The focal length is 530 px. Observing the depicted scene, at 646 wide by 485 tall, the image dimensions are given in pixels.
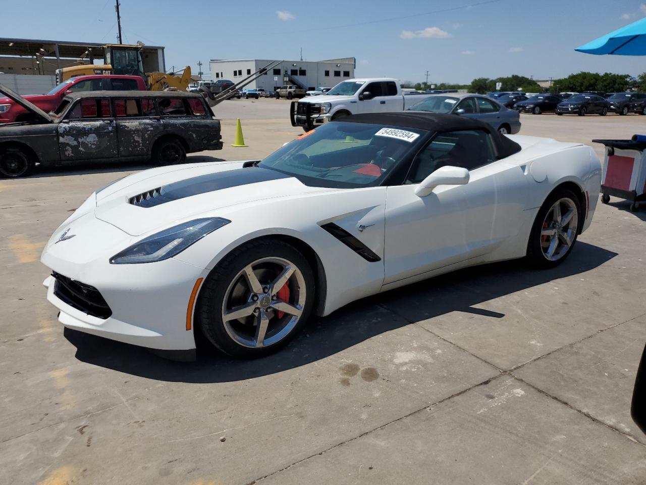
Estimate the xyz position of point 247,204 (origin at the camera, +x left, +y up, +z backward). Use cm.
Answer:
(44, 22, -302)

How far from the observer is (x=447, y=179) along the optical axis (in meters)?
3.36

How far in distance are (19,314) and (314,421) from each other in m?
2.40

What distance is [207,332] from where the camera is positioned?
9.32 ft

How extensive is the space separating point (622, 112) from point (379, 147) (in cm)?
3618

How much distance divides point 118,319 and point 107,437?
1.98 feet

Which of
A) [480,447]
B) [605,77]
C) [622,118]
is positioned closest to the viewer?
[480,447]

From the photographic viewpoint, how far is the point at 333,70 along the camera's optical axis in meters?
76.8

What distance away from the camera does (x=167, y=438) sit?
2379 millimetres

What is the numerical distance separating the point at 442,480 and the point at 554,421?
76 cm

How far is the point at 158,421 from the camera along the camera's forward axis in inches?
98.4

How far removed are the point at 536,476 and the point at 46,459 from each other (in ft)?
6.77

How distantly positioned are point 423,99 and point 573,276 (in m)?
10.6

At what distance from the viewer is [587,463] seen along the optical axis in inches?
88.9

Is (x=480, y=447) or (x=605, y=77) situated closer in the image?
(x=480, y=447)

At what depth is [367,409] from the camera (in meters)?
2.61

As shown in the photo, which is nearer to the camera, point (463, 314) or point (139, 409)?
point (139, 409)

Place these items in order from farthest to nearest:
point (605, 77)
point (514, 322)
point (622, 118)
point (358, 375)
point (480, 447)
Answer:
1. point (605, 77)
2. point (622, 118)
3. point (514, 322)
4. point (358, 375)
5. point (480, 447)

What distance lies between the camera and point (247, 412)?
258cm

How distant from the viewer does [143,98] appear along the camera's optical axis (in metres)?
10.1

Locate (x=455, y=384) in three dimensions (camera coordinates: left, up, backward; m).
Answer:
(-0.72, -0.77, -2.84)

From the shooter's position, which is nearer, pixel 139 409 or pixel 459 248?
pixel 139 409

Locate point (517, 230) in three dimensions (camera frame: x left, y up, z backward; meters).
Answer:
(-1.54, 0.10, -4.17)
